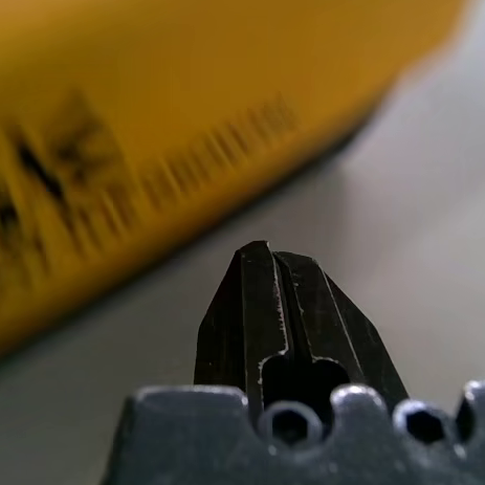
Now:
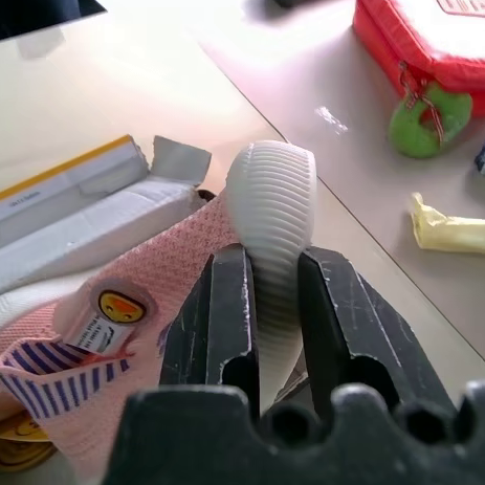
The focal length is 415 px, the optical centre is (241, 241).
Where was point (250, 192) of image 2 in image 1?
moved
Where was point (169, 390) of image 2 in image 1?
on the gripper
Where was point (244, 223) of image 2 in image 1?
moved
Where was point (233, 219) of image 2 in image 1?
moved
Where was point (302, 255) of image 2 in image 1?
on the gripper
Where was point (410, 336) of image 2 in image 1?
on the gripper
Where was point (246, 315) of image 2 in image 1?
on the gripper
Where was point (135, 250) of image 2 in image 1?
out of view
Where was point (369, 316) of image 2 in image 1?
on the gripper
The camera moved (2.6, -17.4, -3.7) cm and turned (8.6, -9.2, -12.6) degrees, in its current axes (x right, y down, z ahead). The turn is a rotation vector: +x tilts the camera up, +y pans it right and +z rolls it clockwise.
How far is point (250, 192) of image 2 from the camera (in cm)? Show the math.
Same point in image 1: it moved, so can't triangulate
Estimated depth ≈ 9.9 cm
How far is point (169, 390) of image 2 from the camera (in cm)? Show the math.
Same point in image 1: it moves with the camera, so can't triangulate
Estimated depth ≈ 5.8 cm
